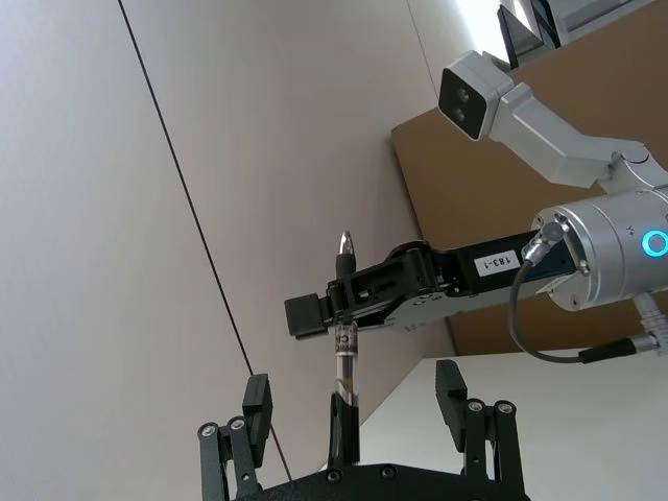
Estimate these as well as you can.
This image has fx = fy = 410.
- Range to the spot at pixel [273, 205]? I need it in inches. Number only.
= 26
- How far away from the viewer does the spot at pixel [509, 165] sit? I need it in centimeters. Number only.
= 86
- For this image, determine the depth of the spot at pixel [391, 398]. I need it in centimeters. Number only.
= 77
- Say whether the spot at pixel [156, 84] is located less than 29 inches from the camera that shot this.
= Yes
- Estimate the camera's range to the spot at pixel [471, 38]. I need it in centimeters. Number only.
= 165
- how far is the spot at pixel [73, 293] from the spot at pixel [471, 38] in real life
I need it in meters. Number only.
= 1.72
